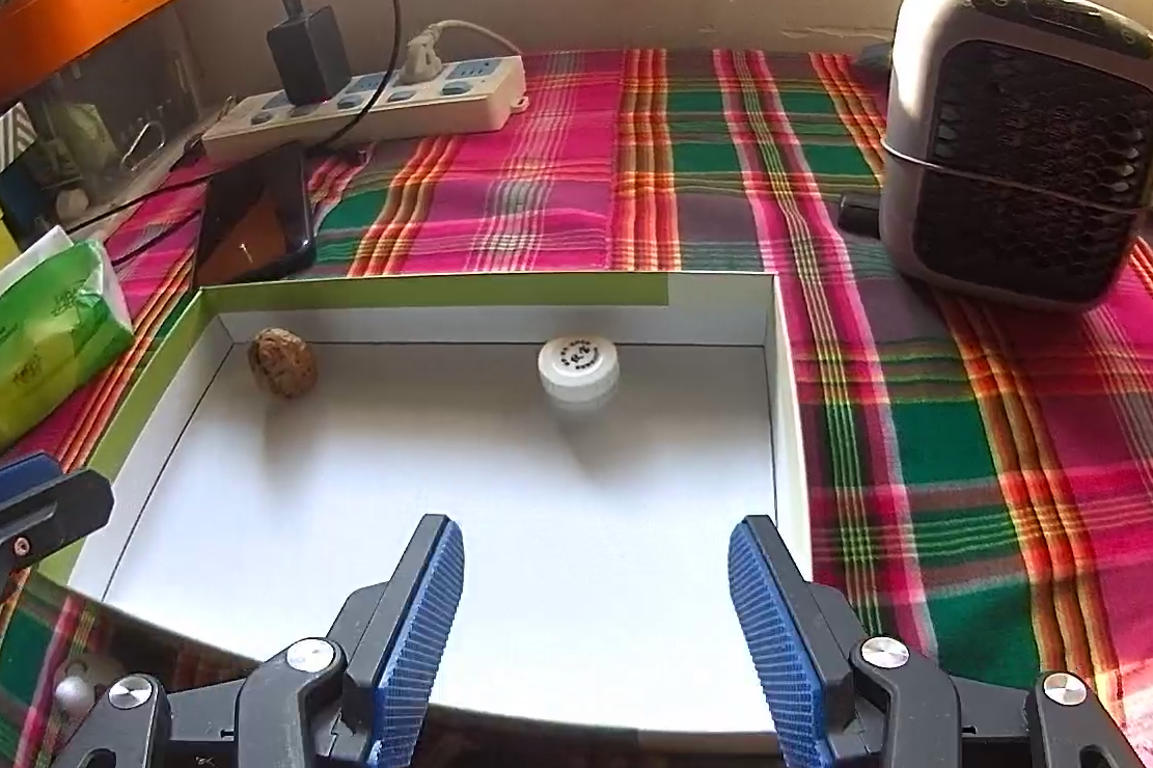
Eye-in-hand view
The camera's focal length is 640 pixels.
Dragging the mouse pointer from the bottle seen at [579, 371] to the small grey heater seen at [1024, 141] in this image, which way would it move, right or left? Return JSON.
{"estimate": "right"}
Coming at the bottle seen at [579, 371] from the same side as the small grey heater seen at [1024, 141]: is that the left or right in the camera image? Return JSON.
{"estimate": "right"}
